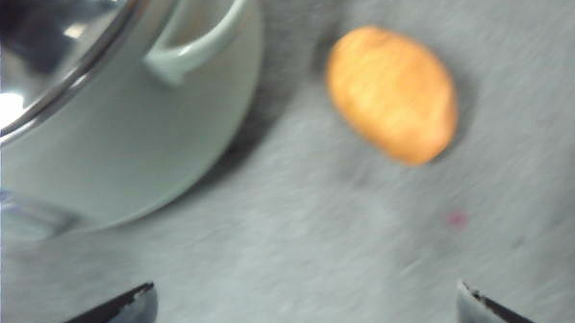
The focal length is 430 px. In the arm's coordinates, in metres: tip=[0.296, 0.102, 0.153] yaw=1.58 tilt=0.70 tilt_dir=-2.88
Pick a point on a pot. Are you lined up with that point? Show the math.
Pot: at (122, 109)
Spot straight below the gripper: (358, 320)
Gap right in the picture ≈ -0.096 m
Gap up in the picture ≈ 0.089 m
Picture right, in the arm's axes = (cos(yaw), sin(yaw)) = (cos(1.58), sin(1.58)) = (-0.009, 1.000)
Picture up, in the arm's axes = (-sin(yaw), cos(yaw)) = (-1.000, -0.009)
Move = gap right * picture right + gap up * picture up = -0.096 * (-0.009, 1.000) + 0.089 * (-1.000, -0.009) = (-0.088, -0.097) m
Target = tip + move = (0.296, 0.102) + (-0.088, -0.097) = (0.208, 0.005) m
Distance to move = sqrt((-0.088)^2 + (-0.097)^2) = 0.131 m
Lined up (within 0.02 m)? 0.131 >= 0.02, so no
